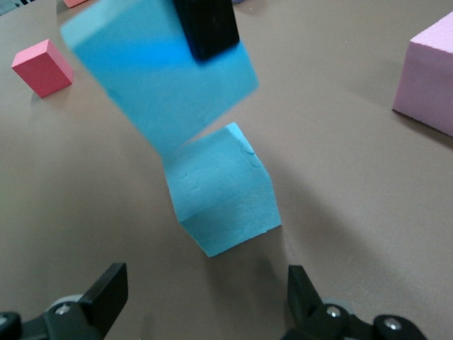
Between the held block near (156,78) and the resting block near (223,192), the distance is 0.073 metres.
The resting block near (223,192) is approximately 0.061 metres in width.
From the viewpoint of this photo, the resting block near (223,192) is 0.165 metres away.
